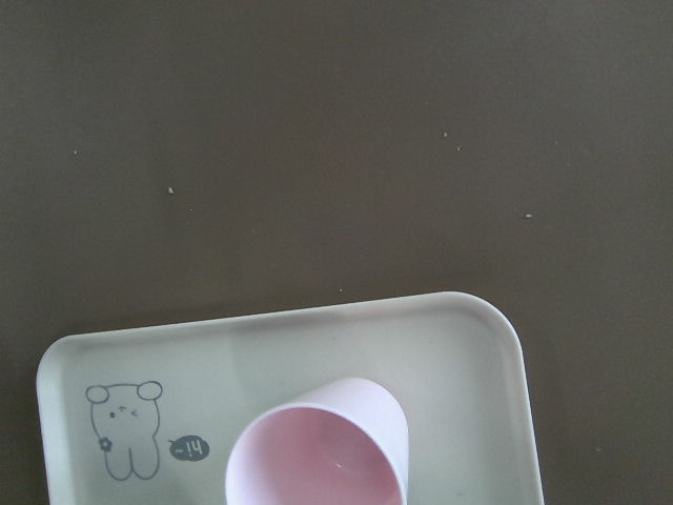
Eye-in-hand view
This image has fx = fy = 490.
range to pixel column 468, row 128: 25.9 cm
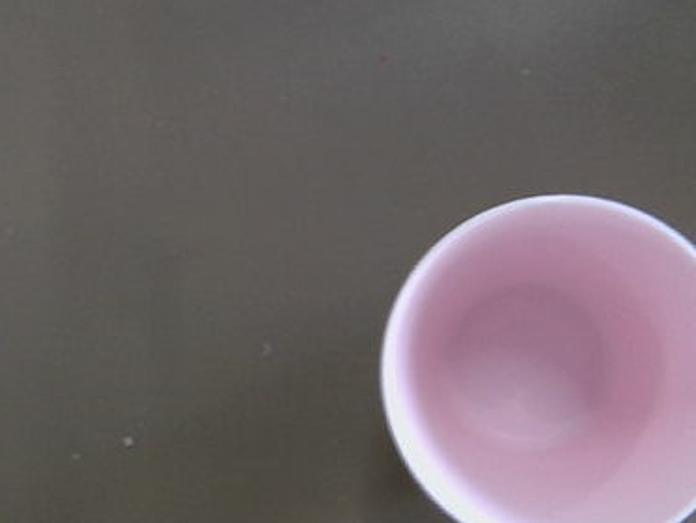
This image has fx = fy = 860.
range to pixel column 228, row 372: 27.7 cm
